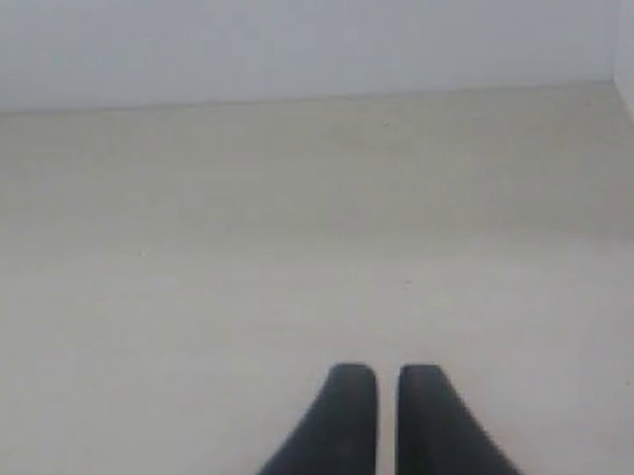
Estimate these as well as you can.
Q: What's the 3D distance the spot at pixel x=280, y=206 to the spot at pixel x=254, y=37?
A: 0.159 m
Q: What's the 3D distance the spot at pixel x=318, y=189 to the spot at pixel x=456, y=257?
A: 0.111 m
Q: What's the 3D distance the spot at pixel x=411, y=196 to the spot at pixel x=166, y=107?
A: 0.237 m
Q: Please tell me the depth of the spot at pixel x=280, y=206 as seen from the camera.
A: 0.497 m
